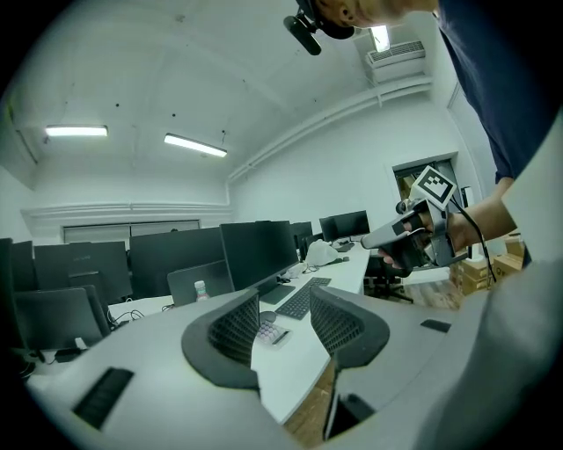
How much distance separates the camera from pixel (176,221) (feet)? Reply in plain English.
From the lens, pixel (176,221) is about 9.3 ft away.
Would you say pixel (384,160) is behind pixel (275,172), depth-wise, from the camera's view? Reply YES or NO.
NO
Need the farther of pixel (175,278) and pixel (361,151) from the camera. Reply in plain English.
Of pixel (175,278) and pixel (361,151), the one with the larger depth is pixel (361,151).
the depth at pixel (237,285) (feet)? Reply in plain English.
Seen from the camera, pixel (237,285) lies at a depth of 1.7 ft.
